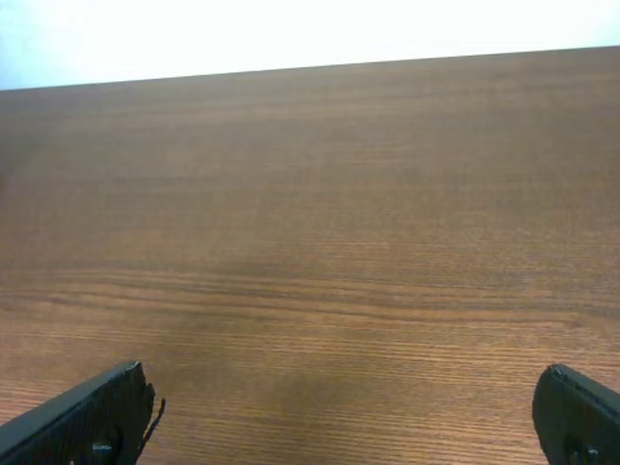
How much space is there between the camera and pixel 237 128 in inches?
19.31

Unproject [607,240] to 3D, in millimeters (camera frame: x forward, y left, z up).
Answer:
(282, -212, -6)

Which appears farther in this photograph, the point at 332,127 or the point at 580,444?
the point at 332,127

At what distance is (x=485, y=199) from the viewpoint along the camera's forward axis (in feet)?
1.098

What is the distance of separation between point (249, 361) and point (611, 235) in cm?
26.6

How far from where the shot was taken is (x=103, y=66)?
2.130ft

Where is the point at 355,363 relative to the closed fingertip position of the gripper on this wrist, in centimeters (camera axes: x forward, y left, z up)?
(15.6, -2.1, -4.4)

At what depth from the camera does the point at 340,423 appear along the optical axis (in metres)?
0.227

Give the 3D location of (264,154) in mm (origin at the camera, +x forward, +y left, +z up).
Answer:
(441, 47, 81)

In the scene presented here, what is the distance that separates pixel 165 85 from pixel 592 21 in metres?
0.572

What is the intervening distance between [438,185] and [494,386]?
0.602 ft

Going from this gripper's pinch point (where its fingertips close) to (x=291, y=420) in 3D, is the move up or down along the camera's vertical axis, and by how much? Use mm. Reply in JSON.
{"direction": "down", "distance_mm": 70}

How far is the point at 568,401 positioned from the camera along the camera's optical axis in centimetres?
7.8

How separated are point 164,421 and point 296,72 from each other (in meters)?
0.473

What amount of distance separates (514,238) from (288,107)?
31.5cm

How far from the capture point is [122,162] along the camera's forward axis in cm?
47.7

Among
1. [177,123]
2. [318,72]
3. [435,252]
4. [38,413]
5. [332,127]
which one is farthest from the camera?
[318,72]

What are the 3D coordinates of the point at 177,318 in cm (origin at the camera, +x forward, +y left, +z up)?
(30.1, 9.2, -6.0)

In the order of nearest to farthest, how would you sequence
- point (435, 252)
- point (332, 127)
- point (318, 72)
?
point (435, 252) < point (332, 127) < point (318, 72)

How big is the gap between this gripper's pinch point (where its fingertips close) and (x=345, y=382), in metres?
0.158

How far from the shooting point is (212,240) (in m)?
0.355

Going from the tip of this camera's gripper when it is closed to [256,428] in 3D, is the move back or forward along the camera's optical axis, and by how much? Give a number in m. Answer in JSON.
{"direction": "forward", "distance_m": 0.139}

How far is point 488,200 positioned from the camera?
1.092ft

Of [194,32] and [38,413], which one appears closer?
[38,413]

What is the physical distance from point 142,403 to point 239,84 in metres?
0.547

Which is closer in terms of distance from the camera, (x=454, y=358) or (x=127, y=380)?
(x=127, y=380)

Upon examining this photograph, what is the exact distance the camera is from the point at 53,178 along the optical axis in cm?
47.5
